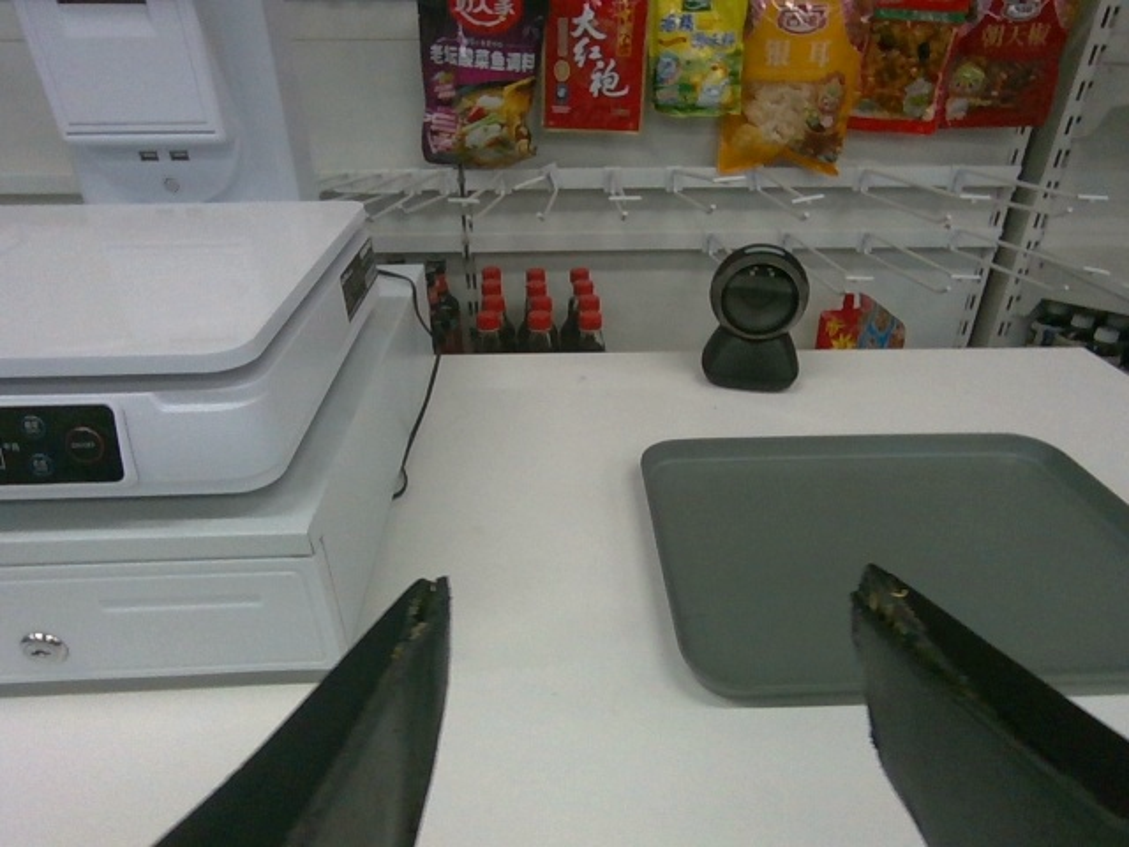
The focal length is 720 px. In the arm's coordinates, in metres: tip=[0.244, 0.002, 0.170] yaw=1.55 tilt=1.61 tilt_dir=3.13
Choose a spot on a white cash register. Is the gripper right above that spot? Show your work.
White cash register: pixel (159, 406)
Where the gripper would land: below the image
Error right in the image: about -0.190 m
Error up in the image: about 0.200 m
Image right, in the arm's axes = (cos(yaw), sin(yaw)) = (cos(1.55), sin(1.55)) = (0.021, 1.000)
Image up, in the arm's axes = (-sin(yaw), cos(yaw)) = (-1.000, 0.021)
Move = error right * image right + error up * image up = -0.190 * (0.021, 1.000) + 0.200 * (-1.000, 0.021) = (-0.204, -0.186) m
New position = tip + move = (0.244, 0.002) + (-0.204, -0.186) = (0.040, -0.184) m
Distance to move = sqrt((-0.204)^2 + (-0.186)^2) = 0.276 m
Lined up (within 0.02 m)? 0.276 >= 0.02, so no
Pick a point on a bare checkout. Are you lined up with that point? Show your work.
Bare checkout: pixel (565, 494)
Where the gripper would land: below the image
Error right in the image: about -0.017 m
Error up in the image: about 0.383 m
Image right, in the arm's axes = (cos(yaw), sin(yaw)) = (cos(1.55), sin(1.55)) = (0.021, 1.000)
Image up, in the arm's axes = (-sin(yaw), cos(yaw)) = (-1.000, 0.021)
Move = error right * image right + error up * image up = -0.017 * (0.021, 1.000) + 0.383 * (-1.000, 0.021) = (-0.383, -0.009) m
New position = tip + move = (0.244, 0.002) + (-0.383, -0.009) = (-0.139, -0.007) m
Distance to move = sqrt((-0.383)^2 + (-0.009)^2) = 0.383 m
Lined up (within 0.02 m)? 0.383 >= 0.02, so no
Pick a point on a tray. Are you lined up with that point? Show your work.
Tray: pixel (882, 549)
Where the gripper would land: below the image
Error right in the image: about 0.201 m
Error up in the image: about 0.313 m
Image right, in the arm's axes = (cos(yaw), sin(yaw)) = (cos(1.55), sin(1.55)) = (0.021, 1.000)
Image up, in the arm's axes = (-sin(yaw), cos(yaw)) = (-1.000, 0.021)
Move = error right * image right + error up * image up = 0.201 * (0.021, 1.000) + 0.313 * (-1.000, 0.021) = (-0.309, 0.208) m
New position = tip + move = (0.244, 0.002) + (-0.309, 0.208) = (-0.065, 0.210) m
Distance to move = sqrt((-0.309)^2 + 0.208^2) = 0.372 m
Lined up (within 0.02 m)? 0.372 >= 0.02, so no
